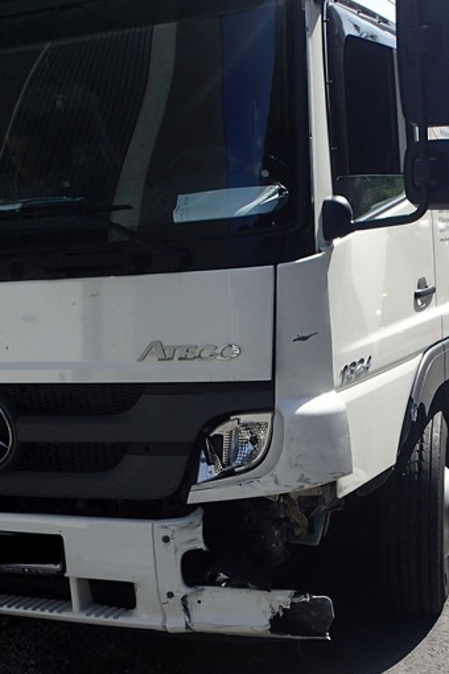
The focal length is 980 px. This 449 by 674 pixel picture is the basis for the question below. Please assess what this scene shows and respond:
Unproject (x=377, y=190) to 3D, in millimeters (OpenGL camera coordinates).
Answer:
(566, 536, -3690)

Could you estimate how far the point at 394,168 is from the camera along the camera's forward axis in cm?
397

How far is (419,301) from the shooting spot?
4203 mm

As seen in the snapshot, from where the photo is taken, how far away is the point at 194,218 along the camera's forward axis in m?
3.19

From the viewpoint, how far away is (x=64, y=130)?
11.6 ft

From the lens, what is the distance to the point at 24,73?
363cm

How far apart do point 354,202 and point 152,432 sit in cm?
107

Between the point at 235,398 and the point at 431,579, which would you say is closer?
the point at 235,398

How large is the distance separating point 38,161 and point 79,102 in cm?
25

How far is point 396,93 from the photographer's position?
3.97 metres

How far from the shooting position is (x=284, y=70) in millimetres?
3216

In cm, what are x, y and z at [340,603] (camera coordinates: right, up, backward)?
(57, -133, -479)

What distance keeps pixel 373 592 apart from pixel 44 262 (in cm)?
258

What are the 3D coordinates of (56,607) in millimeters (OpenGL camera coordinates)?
(-593, -948, -3422)

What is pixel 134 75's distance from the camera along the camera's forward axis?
344cm

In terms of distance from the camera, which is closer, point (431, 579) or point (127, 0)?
point (127, 0)

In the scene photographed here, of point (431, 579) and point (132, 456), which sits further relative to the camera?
point (431, 579)

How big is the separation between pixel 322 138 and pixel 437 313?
1472 millimetres

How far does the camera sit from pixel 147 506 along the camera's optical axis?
335 centimetres

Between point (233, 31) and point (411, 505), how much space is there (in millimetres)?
2123

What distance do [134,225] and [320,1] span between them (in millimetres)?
940
